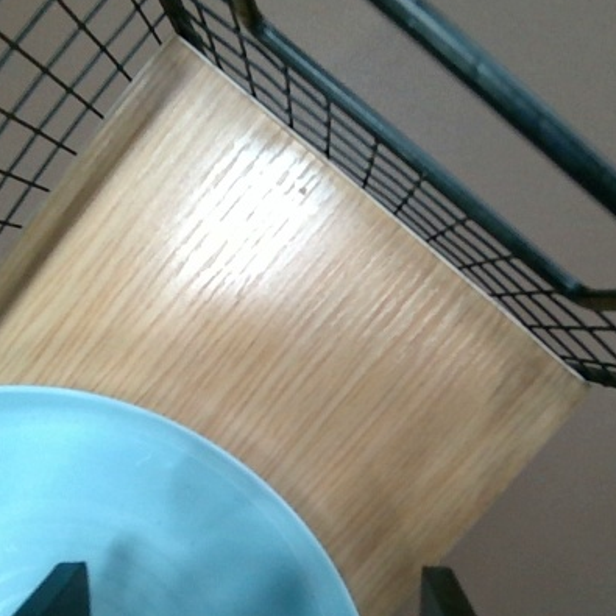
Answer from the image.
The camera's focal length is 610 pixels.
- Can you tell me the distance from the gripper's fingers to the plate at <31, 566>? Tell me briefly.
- About 6.5 cm from the plate at <31, 566>.
